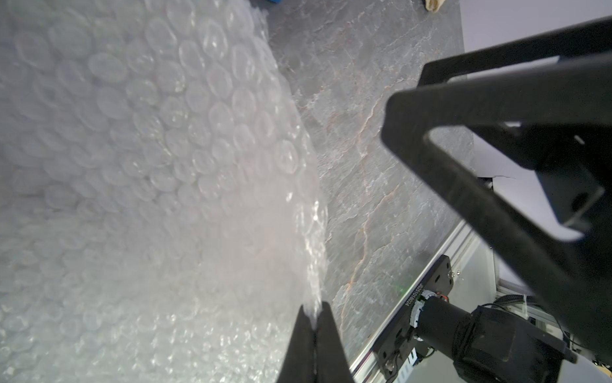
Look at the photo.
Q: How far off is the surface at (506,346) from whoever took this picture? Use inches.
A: The distance between the lens and the surface at (506,346) is 9.0 inches.
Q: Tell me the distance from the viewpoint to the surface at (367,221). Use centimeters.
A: The surface at (367,221) lies at roughly 26.0 centimeters from the camera.
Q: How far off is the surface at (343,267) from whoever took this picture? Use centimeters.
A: The range from the camera to the surface at (343,267) is 24.5 centimeters.
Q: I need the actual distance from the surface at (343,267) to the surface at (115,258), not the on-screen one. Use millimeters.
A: The distance of the surface at (343,267) from the surface at (115,258) is about 196 millimeters.
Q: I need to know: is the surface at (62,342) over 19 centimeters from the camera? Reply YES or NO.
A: NO.
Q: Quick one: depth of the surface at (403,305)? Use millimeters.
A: The z-distance from the camera to the surface at (403,305) is 316 millimeters.
